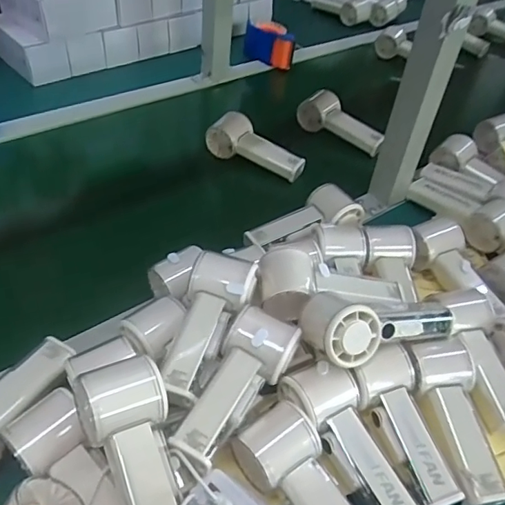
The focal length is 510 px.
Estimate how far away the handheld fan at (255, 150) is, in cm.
76.4
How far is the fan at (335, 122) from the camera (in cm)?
84.1
